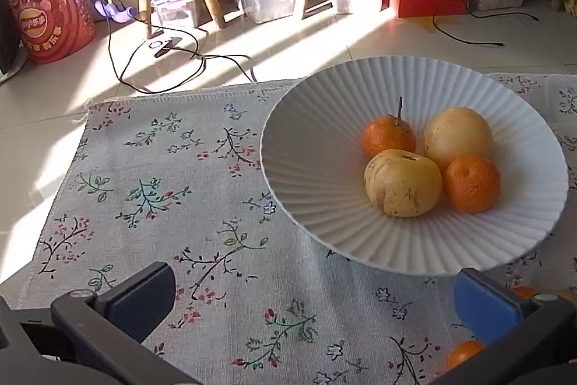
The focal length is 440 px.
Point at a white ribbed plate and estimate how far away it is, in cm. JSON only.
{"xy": [309, 147], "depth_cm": 30.2}
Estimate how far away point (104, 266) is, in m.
0.259
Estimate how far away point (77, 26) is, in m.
1.118
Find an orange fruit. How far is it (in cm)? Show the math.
Location: (471, 178)
Endpoints: (471, 154), (471, 213)
Size in pixels = 213 − 154 = 59 px
Real size ≈ 3.6 cm
Distance from the camera = focal length × real size / size in pixels = 440 × 3.6 / 59 = 26.8 cm
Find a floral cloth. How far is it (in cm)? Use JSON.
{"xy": [164, 178], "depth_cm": 31.3}
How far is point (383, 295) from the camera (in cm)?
24.4
